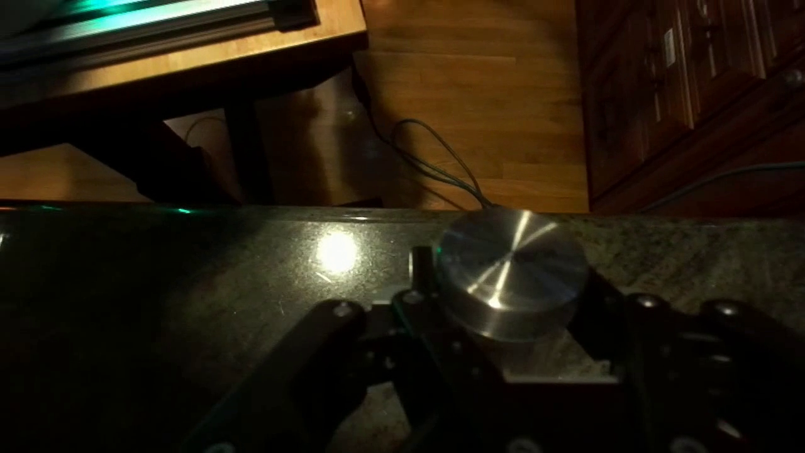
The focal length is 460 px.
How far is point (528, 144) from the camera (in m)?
1.393
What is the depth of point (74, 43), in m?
0.385
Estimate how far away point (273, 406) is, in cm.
8.5
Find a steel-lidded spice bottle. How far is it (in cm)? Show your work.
Pixel: (515, 275)
Opposite edges: (433, 249), (579, 298)
Size in the image = √((579 − 433)² + (298 − 249)²) = 154 px
Actual size ≈ 4.4 cm
Depth = focal length × actual size ÷ size in the image = 460 × 4.4 ÷ 154 = 13.1 cm
